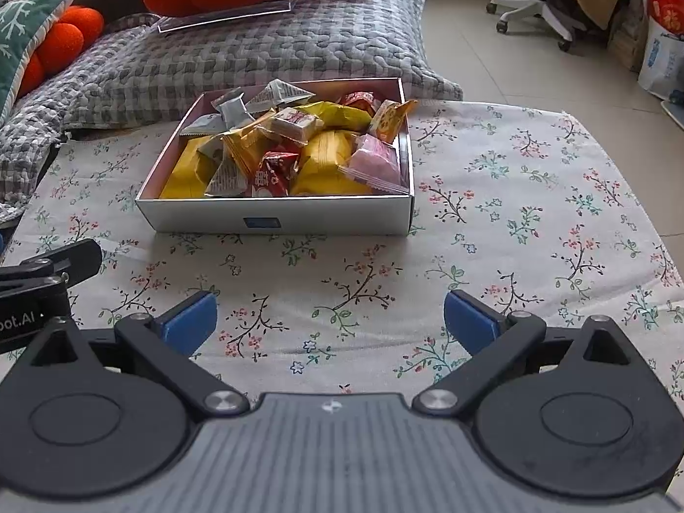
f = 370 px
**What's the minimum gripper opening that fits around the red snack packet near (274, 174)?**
0.030 meters or so.

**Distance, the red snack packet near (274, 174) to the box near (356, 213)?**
0.073 meters or so.

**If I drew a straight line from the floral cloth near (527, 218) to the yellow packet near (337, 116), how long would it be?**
Close to 0.207 meters.

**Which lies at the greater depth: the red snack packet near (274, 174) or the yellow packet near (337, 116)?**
The yellow packet is deeper.

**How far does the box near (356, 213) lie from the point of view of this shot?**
0.287 meters from the camera.

